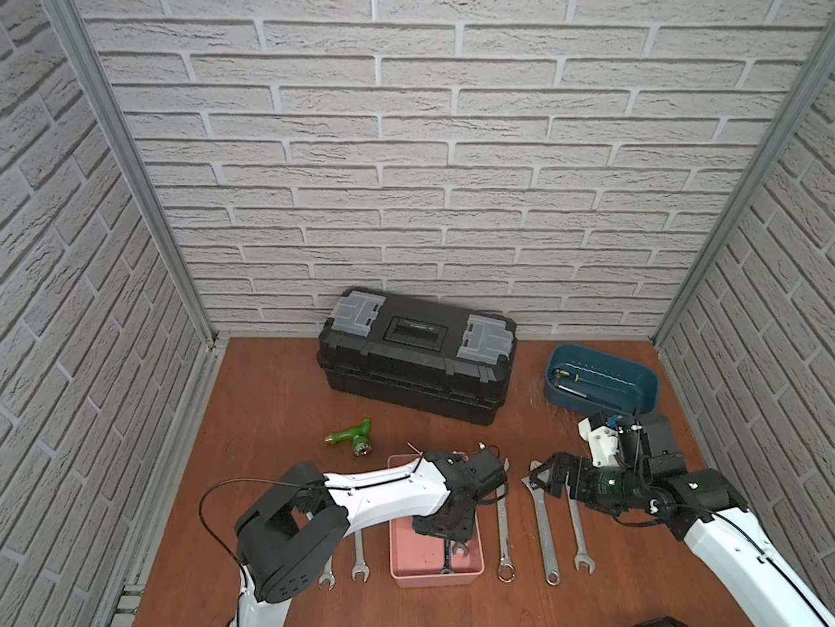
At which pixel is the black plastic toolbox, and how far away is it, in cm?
(377, 347), 97.2 cm
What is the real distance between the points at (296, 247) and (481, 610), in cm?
83.6
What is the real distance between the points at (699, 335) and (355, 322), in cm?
80.5
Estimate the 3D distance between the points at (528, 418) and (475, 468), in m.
0.402
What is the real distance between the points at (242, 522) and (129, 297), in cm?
63.3
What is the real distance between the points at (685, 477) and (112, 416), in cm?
93.2
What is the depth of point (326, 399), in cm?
110.8
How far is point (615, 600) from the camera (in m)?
0.836
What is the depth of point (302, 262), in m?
1.101
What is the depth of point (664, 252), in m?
1.074
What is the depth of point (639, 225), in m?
1.025
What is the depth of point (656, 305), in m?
1.188
